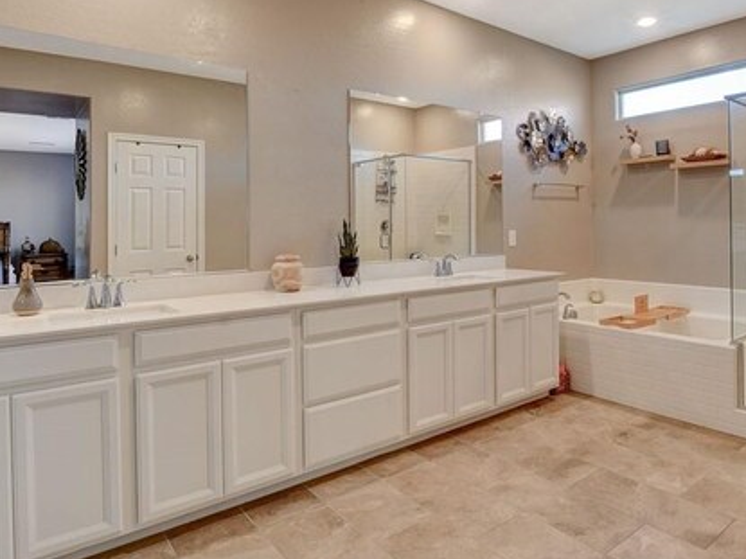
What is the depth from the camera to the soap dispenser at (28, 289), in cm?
213.3
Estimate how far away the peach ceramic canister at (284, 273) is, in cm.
272.3
